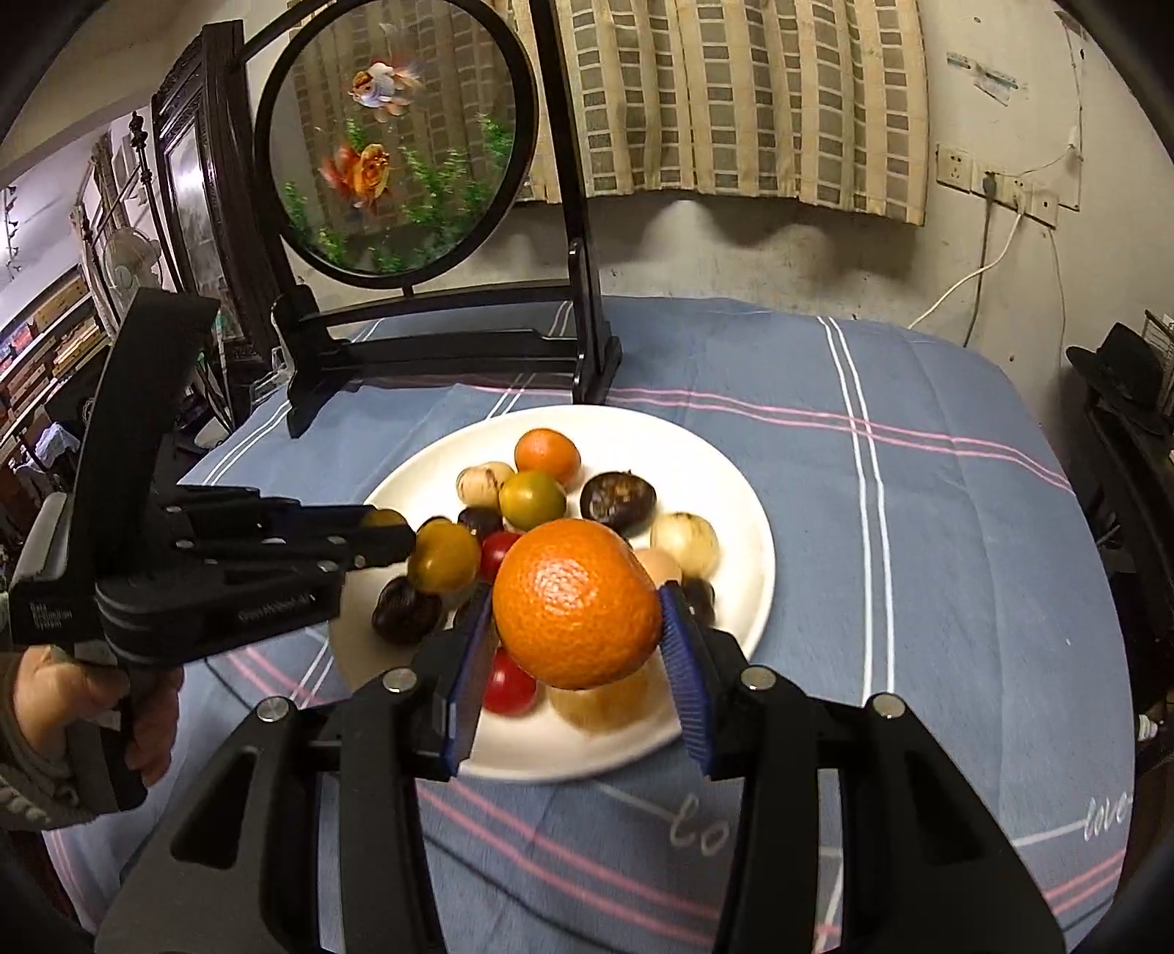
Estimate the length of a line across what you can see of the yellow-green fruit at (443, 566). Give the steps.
Physical span: about 3.9 cm
Edges: (433, 595), (458, 524)
Apparent span = sqrt((458 - 433)^2 + (595 - 524)^2) = 75 px
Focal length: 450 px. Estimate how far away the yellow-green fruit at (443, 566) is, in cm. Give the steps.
Depth = focal length * physical span / apparent span = 450 * 3.9 / 75 = 23.4 cm
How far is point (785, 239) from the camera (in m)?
0.766
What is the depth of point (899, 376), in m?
0.331
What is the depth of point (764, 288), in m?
0.860
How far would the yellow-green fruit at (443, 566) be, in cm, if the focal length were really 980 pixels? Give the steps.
Depth = focal length * physical span / apparent span = 980 * 3.9 / 75 = 51.0 cm
